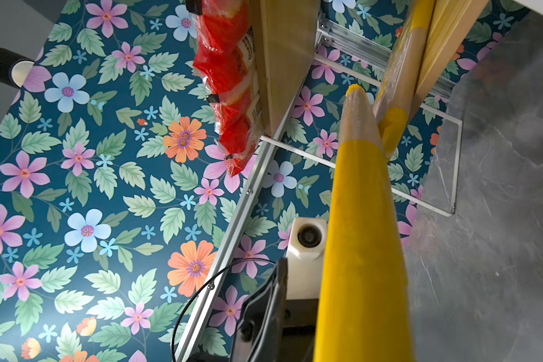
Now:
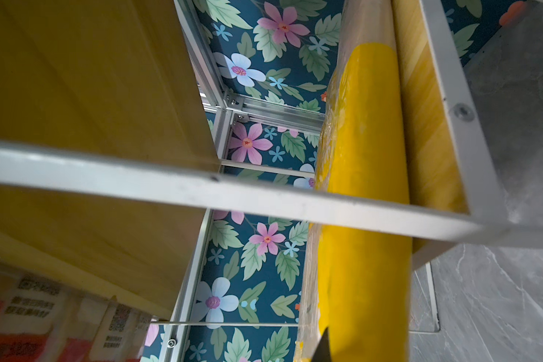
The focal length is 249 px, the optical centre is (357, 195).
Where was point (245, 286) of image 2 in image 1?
[304, 174]
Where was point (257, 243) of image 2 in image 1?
[318, 144]
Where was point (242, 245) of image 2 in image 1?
[307, 142]
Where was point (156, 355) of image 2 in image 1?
[235, 200]
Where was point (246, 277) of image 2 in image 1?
[305, 167]
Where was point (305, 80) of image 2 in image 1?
[387, 12]
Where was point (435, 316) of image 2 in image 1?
[452, 204]
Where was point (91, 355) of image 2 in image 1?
[249, 112]
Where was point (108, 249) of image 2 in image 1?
[275, 46]
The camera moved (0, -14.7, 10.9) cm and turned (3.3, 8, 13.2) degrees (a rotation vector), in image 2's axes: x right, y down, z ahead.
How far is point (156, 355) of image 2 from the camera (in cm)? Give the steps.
In image 1: (235, 200)
Lens distortion: small, but non-square pixels can throw off triangulation
Depth by eye ≈ 44.7 cm
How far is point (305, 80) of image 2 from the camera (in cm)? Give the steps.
In image 1: (387, 12)
Lens distortion: small, but non-square pixels can throw off triangulation
Depth by eye ≈ 46.7 cm
